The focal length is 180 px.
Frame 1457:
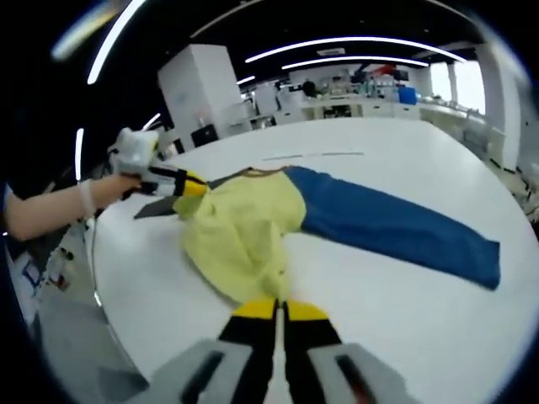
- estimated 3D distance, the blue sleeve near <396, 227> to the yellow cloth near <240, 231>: 20.6 centimeters.
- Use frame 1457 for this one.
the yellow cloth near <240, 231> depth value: 22.2 centimeters.
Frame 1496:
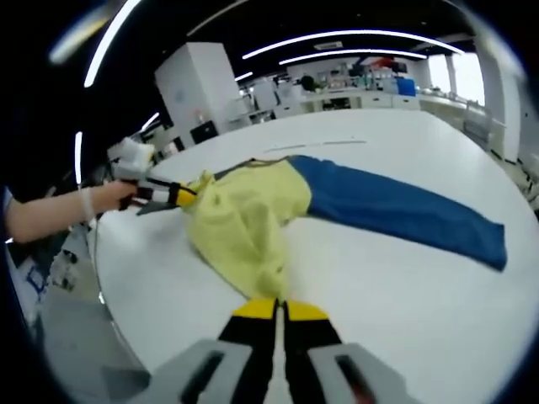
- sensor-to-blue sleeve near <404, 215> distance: 18.4 centimeters.
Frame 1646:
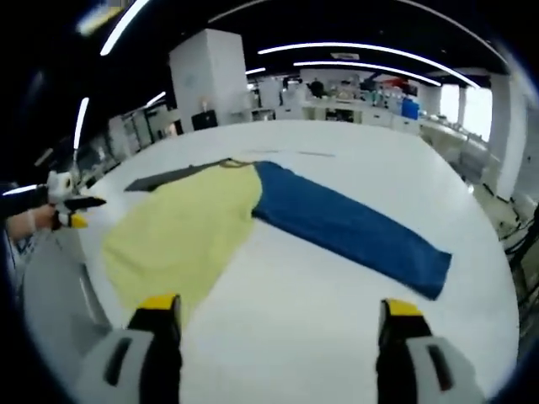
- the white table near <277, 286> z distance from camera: 18.6 centimeters.
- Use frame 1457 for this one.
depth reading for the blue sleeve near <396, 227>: 19.7 centimeters.
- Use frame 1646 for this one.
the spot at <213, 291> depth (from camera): 18.6 centimeters.
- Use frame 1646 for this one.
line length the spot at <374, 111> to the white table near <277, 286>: 239.4 centimeters.
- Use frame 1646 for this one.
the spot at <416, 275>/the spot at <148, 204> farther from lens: The spot at <148, 204>.
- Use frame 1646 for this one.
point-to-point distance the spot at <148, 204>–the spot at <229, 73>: 286.2 centimeters.
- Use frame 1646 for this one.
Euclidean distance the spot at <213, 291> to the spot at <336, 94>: 572.3 centimeters.
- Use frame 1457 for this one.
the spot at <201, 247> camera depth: 22.2 centimeters.
